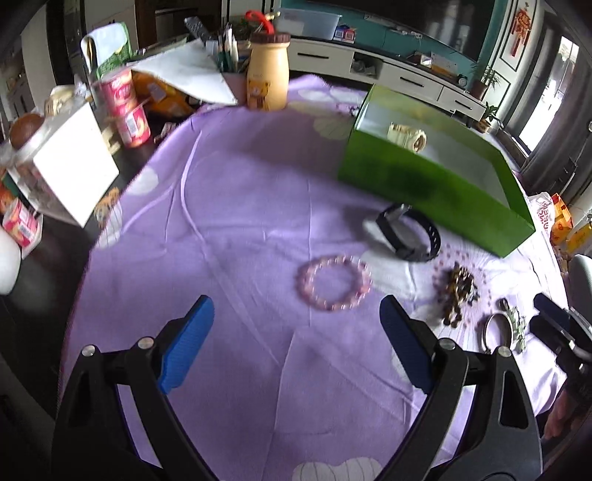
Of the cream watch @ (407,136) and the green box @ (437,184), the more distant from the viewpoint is the cream watch.
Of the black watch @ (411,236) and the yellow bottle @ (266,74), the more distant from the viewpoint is the yellow bottle.
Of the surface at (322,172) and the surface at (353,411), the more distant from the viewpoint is the surface at (322,172).
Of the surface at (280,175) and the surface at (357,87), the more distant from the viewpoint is the surface at (357,87).
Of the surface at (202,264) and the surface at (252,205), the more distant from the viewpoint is the surface at (252,205).
